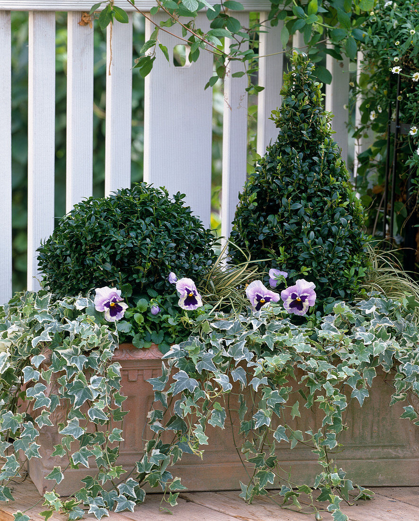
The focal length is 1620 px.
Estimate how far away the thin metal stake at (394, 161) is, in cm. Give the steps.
Edge pixels: (400, 77), (390, 247)
True span ≈ 36.6 cm
Span in the image = sqrt((400 - 390)^2 + (247 - 77)^2) = 170 px
Distance from the camera = focal length * true span / span in the image = 1620 * 36.6 / 170 = 348.8 cm
